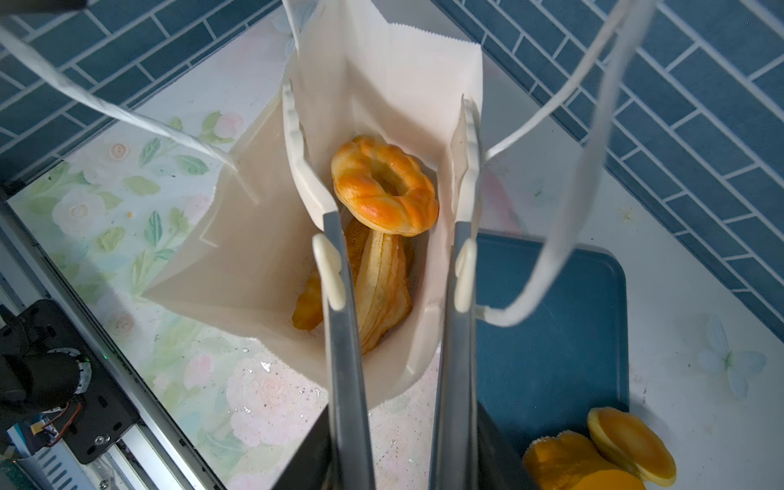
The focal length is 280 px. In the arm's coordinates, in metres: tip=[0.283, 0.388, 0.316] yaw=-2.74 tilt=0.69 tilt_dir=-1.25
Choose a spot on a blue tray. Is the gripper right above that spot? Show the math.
Blue tray: pixel (553, 363)
Spot straight below the gripper: (380, 344)
Offset right in the picture ≈ 0.249 m
Offset up in the picture ≈ -0.025 m
Picture right, in the arm's axes = (cos(yaw), sin(yaw)) = (cos(-2.74), sin(-2.74)) = (-0.920, -0.391)
Picture up, in the arm's axes = (-sin(yaw), cos(yaw)) = (0.391, -0.920)
Move = offset right × picture right + offset up × picture up = 0.249 × (-0.920, -0.391) + (-0.025) × (0.391, -0.920) = (-0.239, -0.074) m
Target = tip + move = (0.283, 0.388) + (-0.239, -0.074) = (0.044, 0.314) m
Length of the move = √((-0.239)² + (-0.074)²) = 0.250 m
Lined up (within 0.02 m)? 0.250 ≥ 0.02, so no
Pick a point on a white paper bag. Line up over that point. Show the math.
White paper bag: pixel (382, 79)
Spot straight below the gripper: (380, 344)
Offset right in the picture ≈ -0.005 m
Offset up in the picture ≈ 0.185 m
Picture right, in the arm's axes = (cos(yaw), sin(yaw)) = (cos(-2.74), sin(-2.74)) = (-0.920, -0.391)
Picture up, in the arm's axes = (-sin(yaw), cos(yaw)) = (0.391, -0.920)
Move = offset right × picture right + offset up × picture up = -0.005 × (-0.920, -0.391) + 0.185 × (0.391, -0.920) = (0.077, -0.168) m
Target = tip + move = (0.283, 0.388) + (0.077, -0.168) = (0.360, 0.220) m
Length of the move = √(0.077² + (-0.168)²) = 0.185 m
Lined up already (within 0.02 m)? 0.185 ≥ 0.02, so no
